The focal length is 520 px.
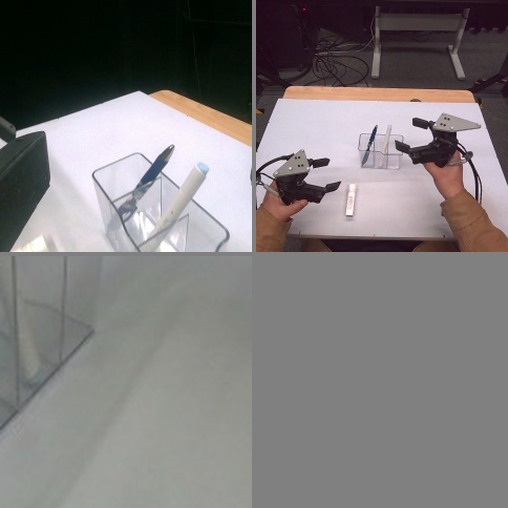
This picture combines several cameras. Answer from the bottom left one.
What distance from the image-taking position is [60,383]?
0.293 m

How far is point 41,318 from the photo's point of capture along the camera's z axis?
250mm

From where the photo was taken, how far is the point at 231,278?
38.5 centimetres

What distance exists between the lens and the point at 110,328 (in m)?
0.332

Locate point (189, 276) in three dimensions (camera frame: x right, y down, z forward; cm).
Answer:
(4.2, -7.3, 38.1)

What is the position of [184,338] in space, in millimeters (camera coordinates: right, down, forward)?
(35, -26, 333)

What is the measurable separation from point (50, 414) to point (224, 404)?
0.096 meters

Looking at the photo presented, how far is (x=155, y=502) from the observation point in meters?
0.243

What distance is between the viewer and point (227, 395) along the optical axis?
11.85 inches

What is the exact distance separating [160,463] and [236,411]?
0.059 m

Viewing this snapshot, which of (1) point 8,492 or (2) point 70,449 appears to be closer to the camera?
(1) point 8,492

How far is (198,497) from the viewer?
0.249 meters

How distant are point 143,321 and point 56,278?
0.104 meters

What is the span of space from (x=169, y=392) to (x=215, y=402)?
25 mm

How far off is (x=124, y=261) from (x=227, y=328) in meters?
0.094

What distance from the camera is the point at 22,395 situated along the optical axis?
268 millimetres

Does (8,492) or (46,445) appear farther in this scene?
(46,445)

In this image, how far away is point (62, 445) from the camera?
261 mm

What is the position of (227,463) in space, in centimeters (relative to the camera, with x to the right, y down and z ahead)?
(5.0, 4.2, 26.5)

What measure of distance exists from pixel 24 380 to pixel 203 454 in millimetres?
98
